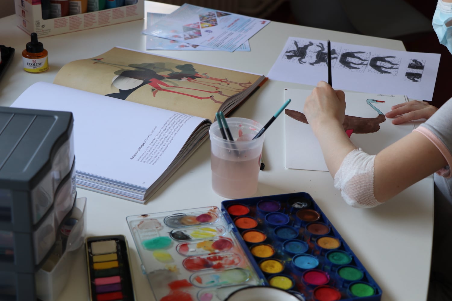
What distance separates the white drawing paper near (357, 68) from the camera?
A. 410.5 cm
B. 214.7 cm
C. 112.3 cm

C

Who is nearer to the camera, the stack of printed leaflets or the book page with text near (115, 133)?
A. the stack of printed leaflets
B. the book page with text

B

